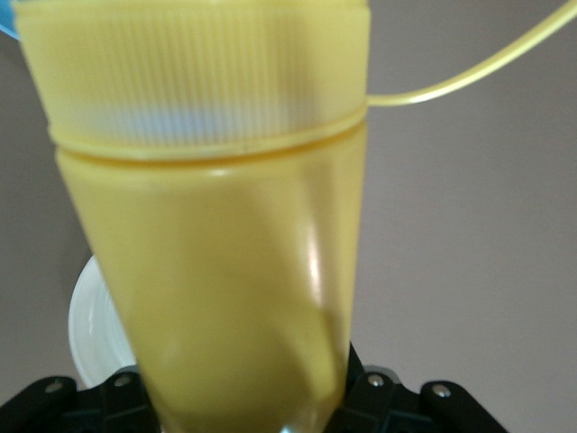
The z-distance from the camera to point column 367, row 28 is 9 in.
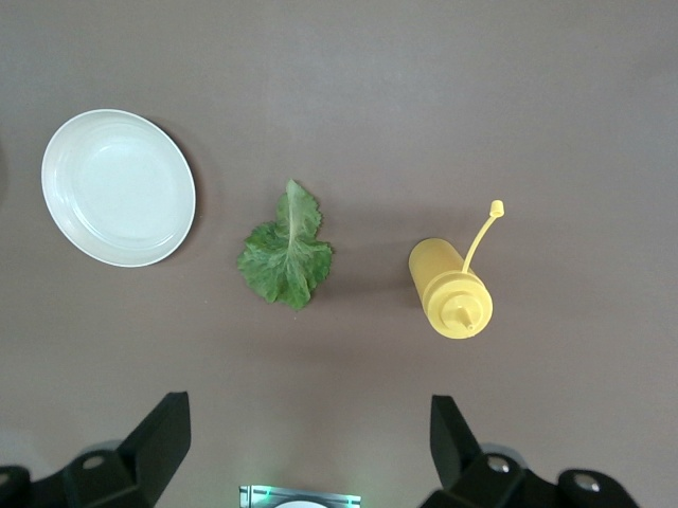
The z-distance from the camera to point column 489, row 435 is 24 in.
